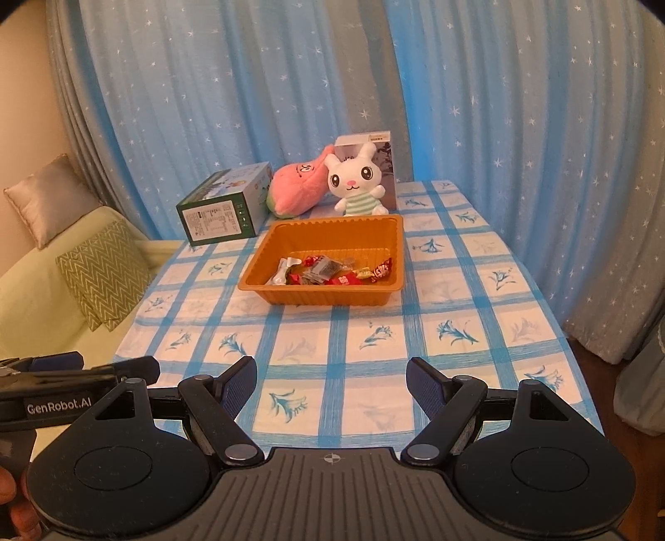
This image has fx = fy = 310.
How far from the spot at [535, 300] is the carton seen at [376, 160]? Reply in plain English. Answer: It comes to 47.1 centimeters.
How far from the spot at [434, 274] is the spot at [326, 76]? Reply in plain English. Answer: It comes to 71.6 centimeters.
How far from the spot at [137, 295] is the spot at [344, 293]? Reply in plain English. Answer: It comes to 120.2 centimeters.
How far from the spot at [302, 356] is the spot at [149, 271]? Reply in plain English. Answer: It comes to 125.4 centimeters.
Identify whichever of the spot at [137, 295] and the carton seen at [376, 160] lies farther from the camera. Reply in plain English. Answer: The spot at [137, 295].
